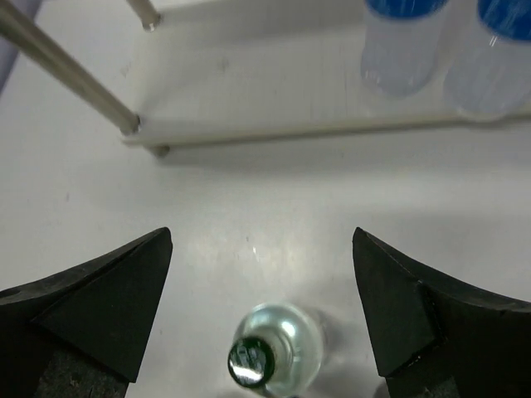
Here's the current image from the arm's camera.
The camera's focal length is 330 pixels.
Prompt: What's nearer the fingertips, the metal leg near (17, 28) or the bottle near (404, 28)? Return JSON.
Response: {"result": "bottle"}

